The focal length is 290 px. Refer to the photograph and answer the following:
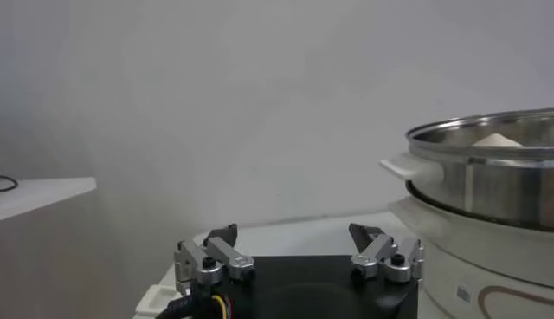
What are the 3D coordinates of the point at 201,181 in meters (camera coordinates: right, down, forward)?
(-0.189, 0.043, 0.714)

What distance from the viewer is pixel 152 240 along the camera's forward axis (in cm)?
76.0

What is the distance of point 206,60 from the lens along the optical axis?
652 mm

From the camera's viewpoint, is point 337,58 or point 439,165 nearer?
point 439,165

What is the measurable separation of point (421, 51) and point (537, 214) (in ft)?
1.559

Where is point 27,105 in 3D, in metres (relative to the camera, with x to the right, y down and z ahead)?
(-0.628, -0.148, 0.712)

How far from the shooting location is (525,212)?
24.6 cm

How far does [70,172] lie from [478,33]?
1.017 metres

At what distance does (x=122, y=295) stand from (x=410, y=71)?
0.948 m

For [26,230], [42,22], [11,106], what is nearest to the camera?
[42,22]

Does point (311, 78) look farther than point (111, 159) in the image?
No

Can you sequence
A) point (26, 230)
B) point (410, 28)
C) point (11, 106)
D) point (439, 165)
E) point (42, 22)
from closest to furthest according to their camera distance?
point (439, 165), point (410, 28), point (42, 22), point (11, 106), point (26, 230)

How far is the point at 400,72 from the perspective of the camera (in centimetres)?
62.3

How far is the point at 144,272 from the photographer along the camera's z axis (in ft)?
2.569

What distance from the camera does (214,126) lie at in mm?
682

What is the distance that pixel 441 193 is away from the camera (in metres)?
0.311

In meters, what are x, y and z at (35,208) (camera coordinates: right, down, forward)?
(-0.342, 0.062, 0.400)

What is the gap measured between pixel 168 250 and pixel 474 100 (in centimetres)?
82.7

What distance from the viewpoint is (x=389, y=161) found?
0.363 m

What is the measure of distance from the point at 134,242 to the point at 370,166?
64.5 cm

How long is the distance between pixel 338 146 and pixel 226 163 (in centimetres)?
27.1

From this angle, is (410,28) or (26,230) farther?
(26,230)

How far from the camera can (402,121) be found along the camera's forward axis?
64.3cm
